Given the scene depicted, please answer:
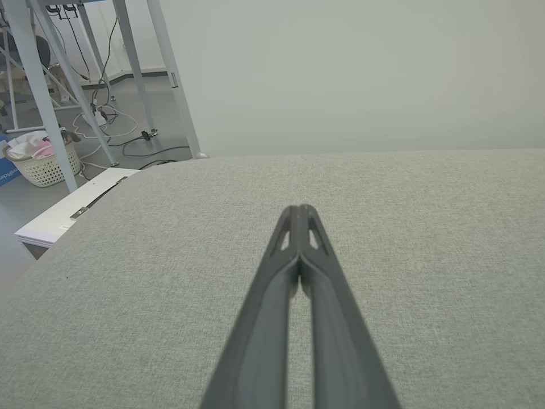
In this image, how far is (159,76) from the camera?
8.883 feet

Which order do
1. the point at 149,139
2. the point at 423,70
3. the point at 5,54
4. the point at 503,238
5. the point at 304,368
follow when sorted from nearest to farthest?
1. the point at 304,368
2. the point at 503,238
3. the point at 423,70
4. the point at 149,139
5. the point at 5,54

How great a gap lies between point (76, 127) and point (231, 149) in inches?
65.75

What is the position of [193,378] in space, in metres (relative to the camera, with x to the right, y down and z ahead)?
(-0.058, 0.130, 0.212)

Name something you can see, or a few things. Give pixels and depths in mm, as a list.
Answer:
- laundry basket [42, 162]: 1196 mm

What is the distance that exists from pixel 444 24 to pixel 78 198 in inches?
39.57

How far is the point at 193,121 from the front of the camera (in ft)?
2.390

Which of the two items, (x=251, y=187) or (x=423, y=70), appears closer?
(x=251, y=187)

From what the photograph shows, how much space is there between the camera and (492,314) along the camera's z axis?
20.9cm

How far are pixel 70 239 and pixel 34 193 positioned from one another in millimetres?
1219

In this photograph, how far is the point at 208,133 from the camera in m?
0.745

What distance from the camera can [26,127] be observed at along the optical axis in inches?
76.29

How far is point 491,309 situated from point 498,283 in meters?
0.029

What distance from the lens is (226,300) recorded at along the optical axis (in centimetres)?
25.5

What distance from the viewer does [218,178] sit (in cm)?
43.1

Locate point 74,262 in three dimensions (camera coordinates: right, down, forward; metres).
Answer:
(-0.228, 0.066, 0.329)

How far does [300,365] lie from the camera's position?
20.5 centimetres

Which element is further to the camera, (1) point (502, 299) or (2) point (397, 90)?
(2) point (397, 90)
